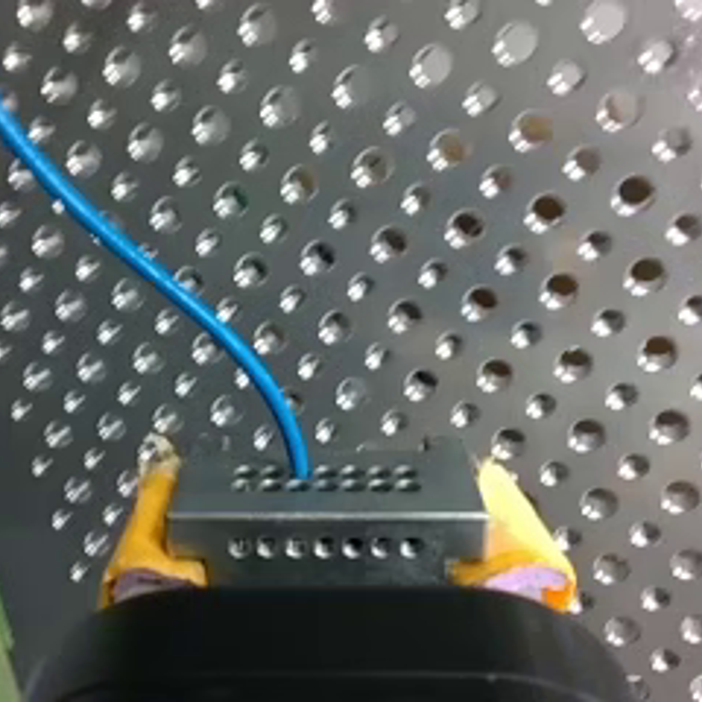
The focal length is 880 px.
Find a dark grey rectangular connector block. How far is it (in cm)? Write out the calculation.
Pixel: (370, 525)
Edge pixels: (171, 511), (484, 511)
Size in pixels = 484 − 171 = 313 px
Physical size ≈ 3.9 cm
Distance from the camera = focal length × physical size ÷ size in pixels = 880 × 3.9 ÷ 313 = 11.0 cm
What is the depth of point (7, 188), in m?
0.26
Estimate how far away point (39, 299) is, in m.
0.27
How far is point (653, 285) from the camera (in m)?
0.22
